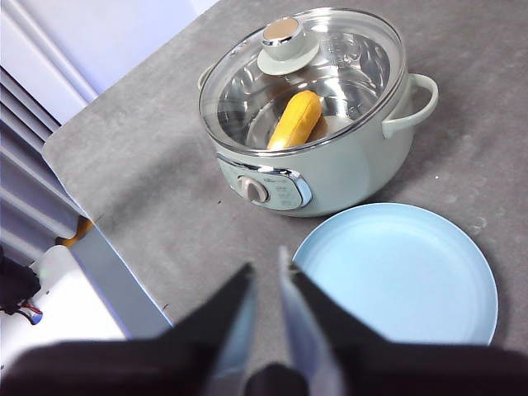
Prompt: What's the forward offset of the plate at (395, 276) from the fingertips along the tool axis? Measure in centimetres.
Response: Around 21.8 centimetres.

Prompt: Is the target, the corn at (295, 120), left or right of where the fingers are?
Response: Right.

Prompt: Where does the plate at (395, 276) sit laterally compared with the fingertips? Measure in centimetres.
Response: 13.1 centimetres to the right.

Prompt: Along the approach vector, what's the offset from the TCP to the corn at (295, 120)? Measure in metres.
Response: Around 0.351 metres.

